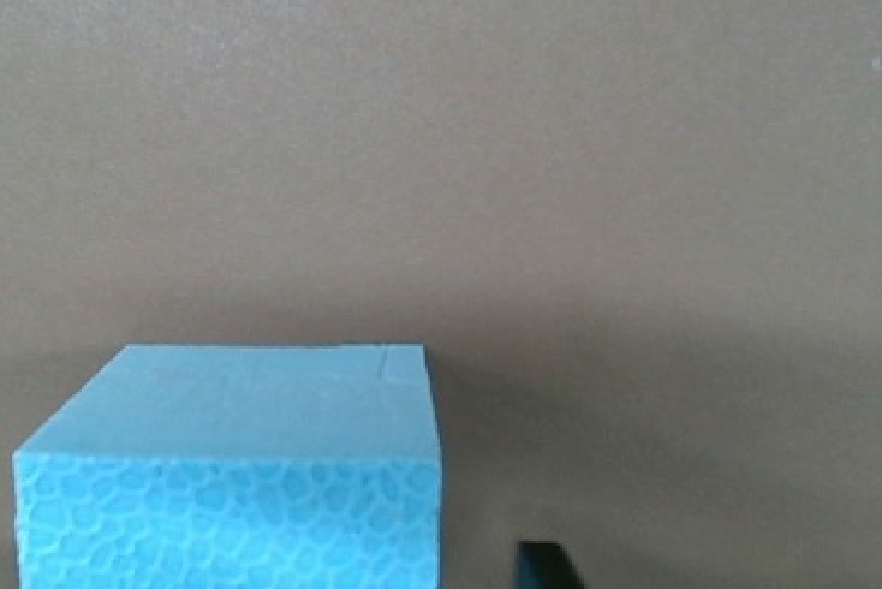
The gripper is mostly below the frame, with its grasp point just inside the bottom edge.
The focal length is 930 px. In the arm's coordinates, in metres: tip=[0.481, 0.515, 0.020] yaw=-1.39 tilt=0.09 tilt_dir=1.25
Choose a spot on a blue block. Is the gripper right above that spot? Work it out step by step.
Blue block: at (231, 537)
Where the gripper would land: (252, 561)
Offset right in the picture ≈ 0.003 m
Offset up in the picture ≈ 0.022 m
Picture right, in the arm's axes = (cos(yaw), sin(yaw)) = (cos(-1.39), sin(-1.39)) = (0.180, -0.984)
Picture up, in the arm's axes = (-sin(yaw), cos(yaw)) = (0.984, 0.180)
Move = offset right · picture right + offset up · picture up = 0.003 · (0.180, -0.984) + 0.022 · (0.984, 0.180) = (0.022, 0.001) m
Goal = tip + move = (0.481, 0.515) + (0.022, 0.001) = (0.503, 0.516) m
Length of the move = √(0.022² + 0.001²) = 0.022 m
Lined up (within 0.02 m)? 0.022 ≥ 0.02, so no
